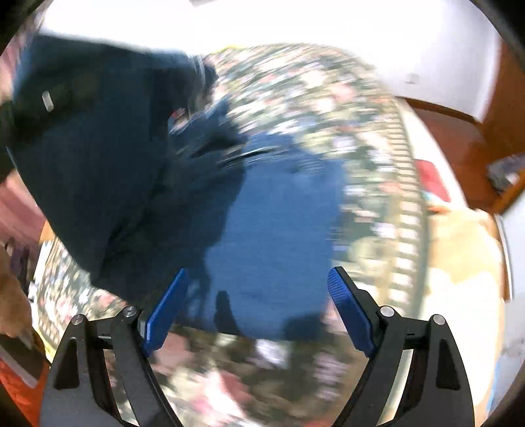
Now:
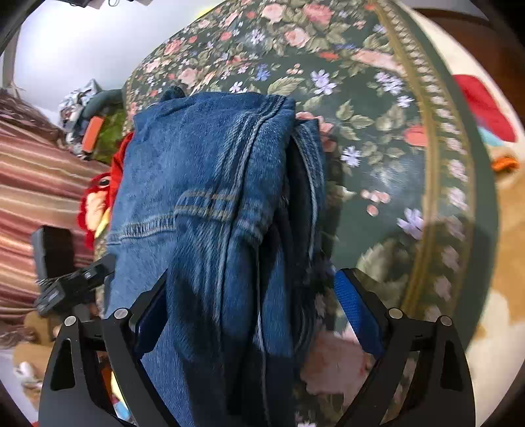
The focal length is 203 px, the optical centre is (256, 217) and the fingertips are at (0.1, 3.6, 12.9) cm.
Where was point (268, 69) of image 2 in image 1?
[306, 123]
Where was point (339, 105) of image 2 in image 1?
[346, 161]
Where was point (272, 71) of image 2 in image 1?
[308, 126]
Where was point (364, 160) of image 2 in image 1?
[356, 193]
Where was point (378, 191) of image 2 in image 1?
[362, 211]
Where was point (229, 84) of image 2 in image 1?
[274, 122]
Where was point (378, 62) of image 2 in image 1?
[374, 142]
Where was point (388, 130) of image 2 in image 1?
[374, 181]
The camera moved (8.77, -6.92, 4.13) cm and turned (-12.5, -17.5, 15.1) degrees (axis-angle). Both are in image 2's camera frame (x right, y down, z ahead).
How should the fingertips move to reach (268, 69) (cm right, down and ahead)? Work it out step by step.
In image 1: (306, 123)
Lens distortion: large, but it mostly cancels out here
Corrected for the turn = (306, 123) rotated by (12.5, 17.5, -15.1) degrees = (351, 22)
Parallax in x = 351 - 268 = 83 px
Pixels from centre = 351 - 256 = 95 px
Depth = (focal length × move right - pixels from centre × move ahead) / parallax = (203 × 8.77 - 95 × 4.13) / 83 = (1780.31 - 392.35) / 83 = 1387.96 / 83 = 16.7 cm
Right of the camera ≈ 1.3 cm
Down from the camera ≈ -15.1 cm
From the fingertips = (right, down, depth) - fingertips = (1.3, -15.1, 16.7) - (0.1, 3.6, 12.9) = (1.2, -18.7, 3.8) cm
Between the fingers? no
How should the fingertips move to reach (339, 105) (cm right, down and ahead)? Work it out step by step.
In image 1: (346, 161)
Lens distortion: large, but it mostly cancels out here
Corrected for the turn = (346, 161) rotated by (12.5, 17.5, -15.1) degrees = (419, 50)
Parallax in x = 419 - 339 = 80 px
Pixels from centre = 419 - 256 = 163 px
Depth = (focal length × move right - pixels from centre × move ahead) / parallax = (203 × 8.77 - 163 × 4.13) / 80 = (1780.31 - 673.19) / 80 = 1107.12 / 80 = 13.8 cm
Right of the camera ≈ 6.9 cm
Down from the camera ≈ -9.1 cm
From the fingertips = (right, down, depth) - fingertips = (6.9, -9.1, 13.8) - (0.1, 3.6, 12.9) = (6.8, -12.7, 0.9) cm
Between the fingers? no
